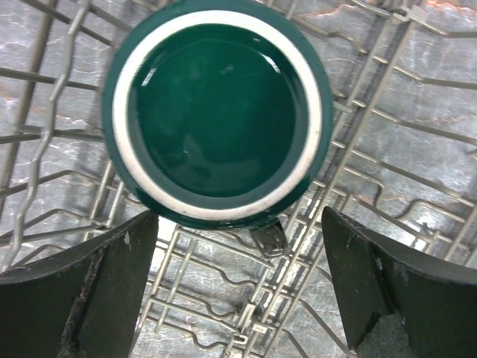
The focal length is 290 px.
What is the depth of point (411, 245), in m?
0.21
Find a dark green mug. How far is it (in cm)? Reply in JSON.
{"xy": [218, 110], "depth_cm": 10.1}
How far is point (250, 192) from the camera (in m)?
0.10
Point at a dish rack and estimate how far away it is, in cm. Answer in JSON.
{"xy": [399, 171], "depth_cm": 18.1}
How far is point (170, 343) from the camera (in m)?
0.23
